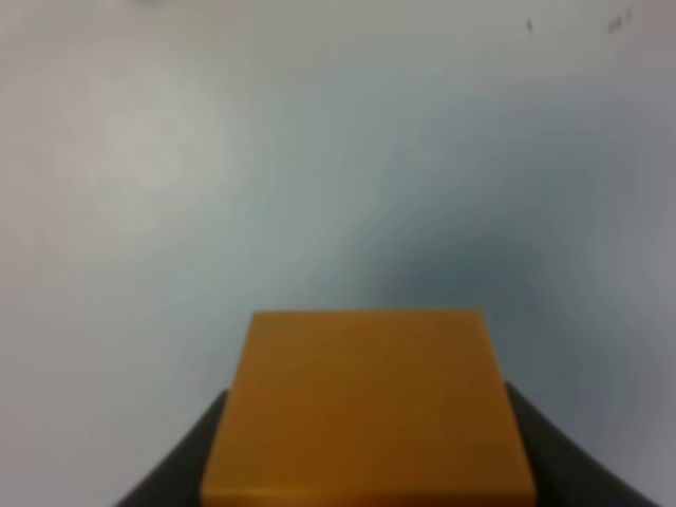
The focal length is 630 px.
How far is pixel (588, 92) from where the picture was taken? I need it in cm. 22.3 centimeters
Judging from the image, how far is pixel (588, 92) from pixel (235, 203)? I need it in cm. 12.9 centimeters
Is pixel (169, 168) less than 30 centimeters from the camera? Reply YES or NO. YES
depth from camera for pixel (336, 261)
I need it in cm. 22.8 centimeters
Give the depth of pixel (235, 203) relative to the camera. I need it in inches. 8.7 inches
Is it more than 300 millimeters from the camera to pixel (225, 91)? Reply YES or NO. NO
